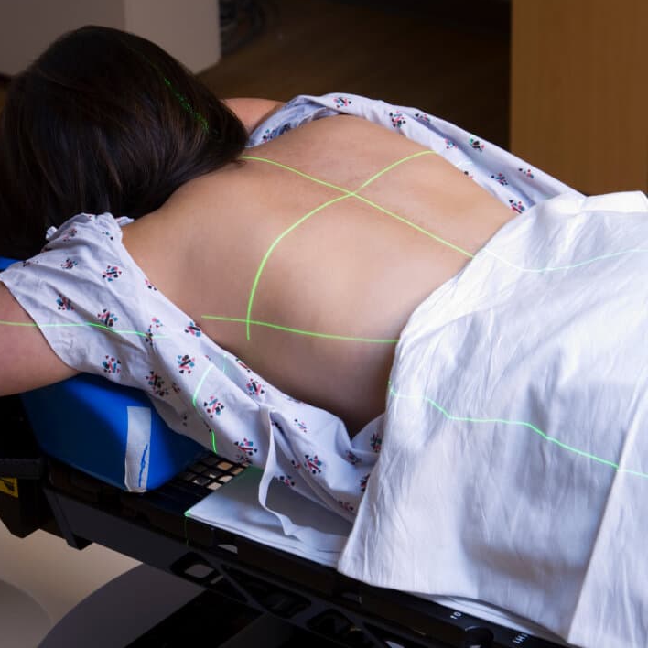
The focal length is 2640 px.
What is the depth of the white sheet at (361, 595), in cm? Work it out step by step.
Endpoints: (188, 470), (501, 647)
Actual span ≈ 36.2 cm
Span in pixels = √((501 − 188)² + (647 − 470)²) = 360 px
Distance from the camera = focal length × actual span ÷ span in pixels = 2640 × 36.2 ÷ 360 = 265.5 cm
